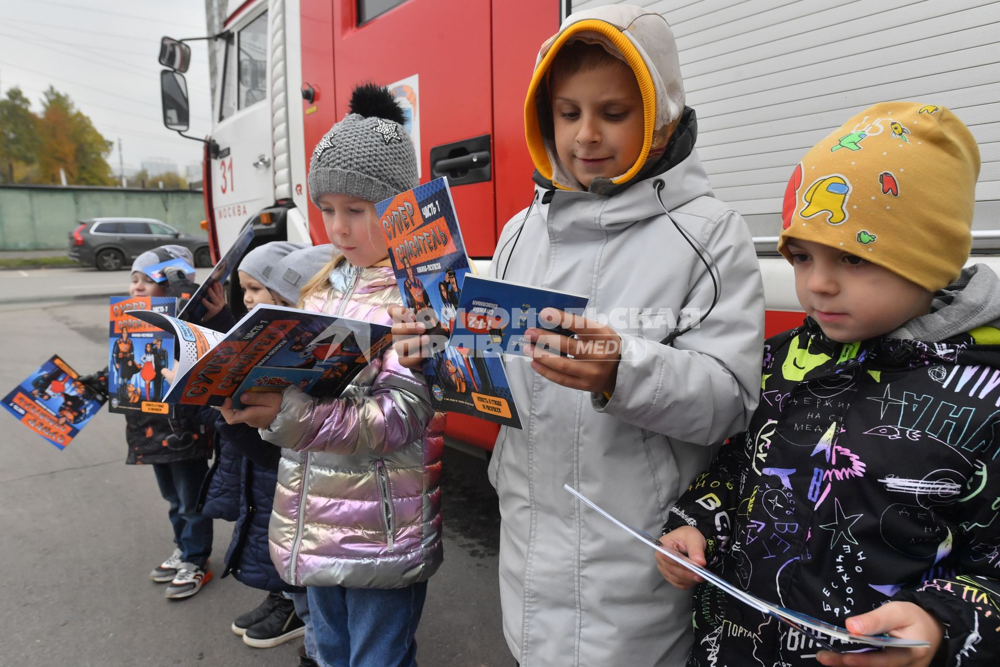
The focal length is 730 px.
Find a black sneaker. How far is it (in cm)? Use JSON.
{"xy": [276, 627], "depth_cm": 189.3}
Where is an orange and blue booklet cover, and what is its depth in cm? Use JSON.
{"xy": [269, 354], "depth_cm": 107.5}
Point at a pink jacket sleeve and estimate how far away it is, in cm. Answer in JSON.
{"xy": [356, 414], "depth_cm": 118.2}
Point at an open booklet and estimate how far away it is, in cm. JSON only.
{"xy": [755, 601], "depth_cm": 78.2}
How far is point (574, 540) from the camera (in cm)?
102.0
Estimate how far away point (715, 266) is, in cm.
96.6
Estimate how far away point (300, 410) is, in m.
1.148
